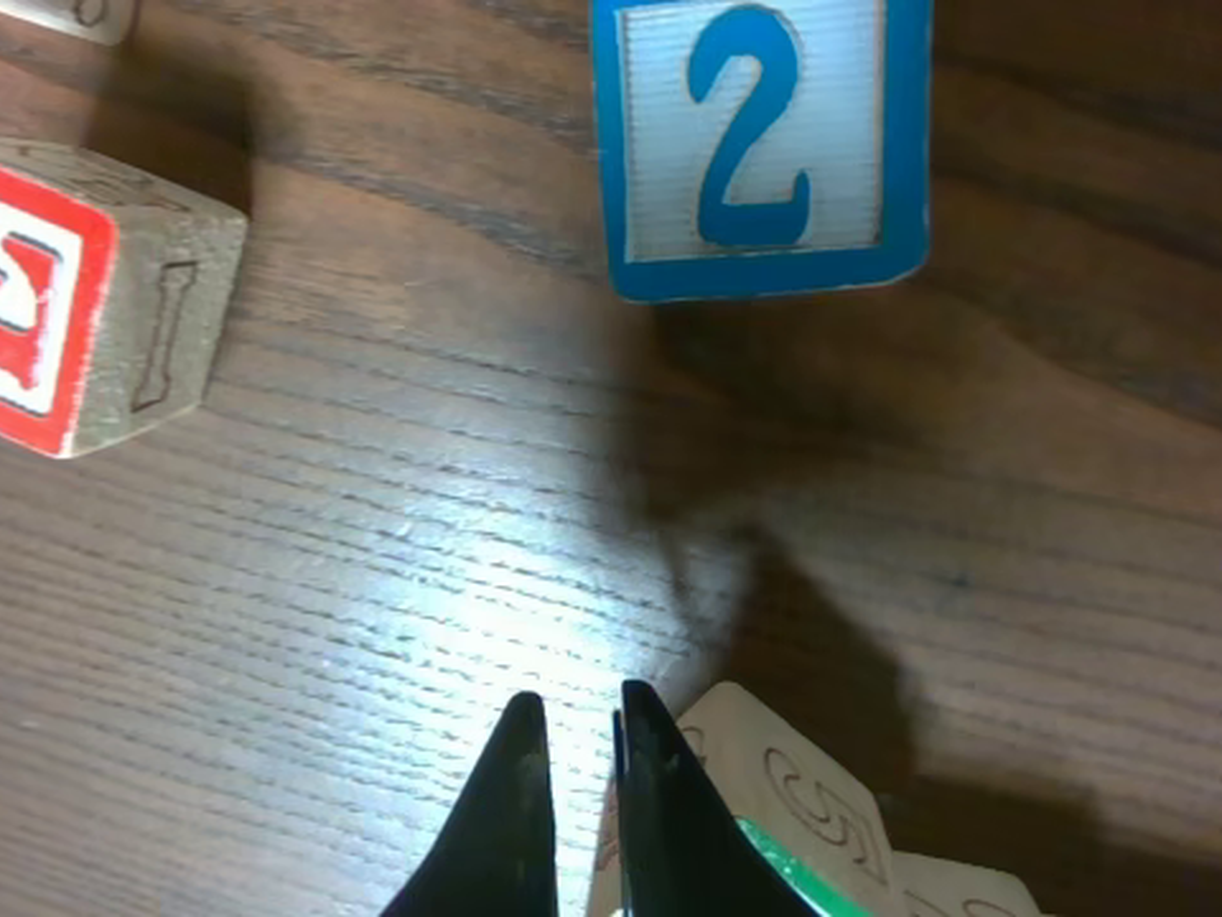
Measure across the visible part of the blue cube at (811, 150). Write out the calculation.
Actual span ≈ 2.9 cm
Opposite edges: (602, 150), (925, 150)
Span in pixels = 925 − 602 = 323 px
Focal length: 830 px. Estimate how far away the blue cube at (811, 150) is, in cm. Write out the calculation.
Distance from the camera = focal length × actual span ÷ span in pixels = 830 × 2.9 ÷ 323 = 7.5 cm
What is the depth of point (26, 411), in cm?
9.4
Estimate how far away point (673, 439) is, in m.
0.114
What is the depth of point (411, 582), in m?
0.126
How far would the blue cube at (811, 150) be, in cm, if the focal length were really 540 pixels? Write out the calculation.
Distance from the camera = focal length × actual span ÷ span in pixels = 540 × 2.9 ÷ 323 = 4.8 cm
